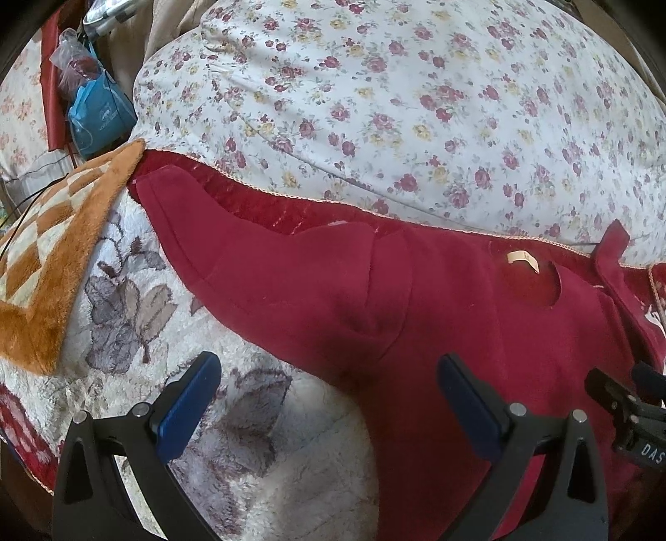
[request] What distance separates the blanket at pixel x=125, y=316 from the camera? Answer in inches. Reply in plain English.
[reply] Along the camera's viewing axis, the blanket at pixel x=125, y=316 is 8.3 in out.
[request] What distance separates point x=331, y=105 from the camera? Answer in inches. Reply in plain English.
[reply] Along the camera's viewing axis, point x=331, y=105 is 12.4 in out.
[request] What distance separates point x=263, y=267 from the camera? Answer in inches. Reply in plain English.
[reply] Along the camera's viewing axis, point x=263, y=267 is 8.9 in out.
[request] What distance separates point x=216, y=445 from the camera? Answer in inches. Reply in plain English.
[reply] Along the camera's viewing axis, point x=216, y=445 is 4.8 in out.
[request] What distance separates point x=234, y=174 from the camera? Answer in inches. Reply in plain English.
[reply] Along the camera's viewing axis, point x=234, y=174 is 14.7 in out.
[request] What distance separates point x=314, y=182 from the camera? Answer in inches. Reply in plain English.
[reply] Along the camera's viewing axis, point x=314, y=182 is 14.0 in out.
